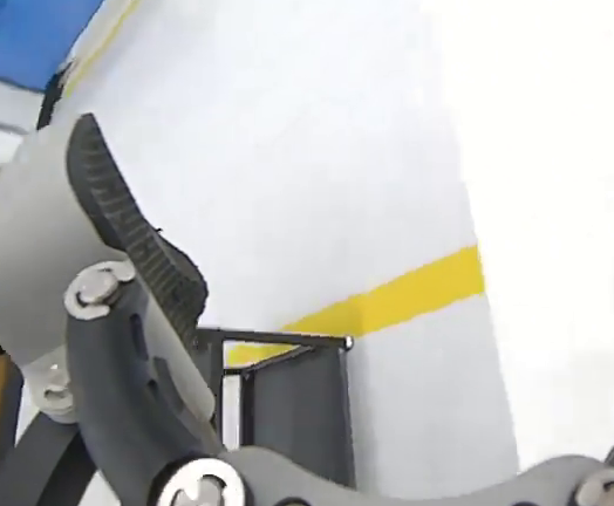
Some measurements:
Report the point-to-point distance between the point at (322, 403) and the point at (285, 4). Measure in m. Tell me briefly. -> My estimate is 1.28 m.
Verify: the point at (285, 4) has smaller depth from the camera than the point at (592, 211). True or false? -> False.
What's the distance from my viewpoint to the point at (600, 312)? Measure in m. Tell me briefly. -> Looks like 0.25 m.
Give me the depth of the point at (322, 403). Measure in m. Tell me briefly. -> Looks like 1.36 m.
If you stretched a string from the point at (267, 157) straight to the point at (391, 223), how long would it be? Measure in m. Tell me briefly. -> About 0.59 m, straight-line.
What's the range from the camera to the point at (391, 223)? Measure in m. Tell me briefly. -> Somewhere near 1.30 m.
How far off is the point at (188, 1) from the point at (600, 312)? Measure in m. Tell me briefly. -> roughly 2.67 m
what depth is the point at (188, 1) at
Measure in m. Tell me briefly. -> The camera is 2.54 m from the point at (188, 1).
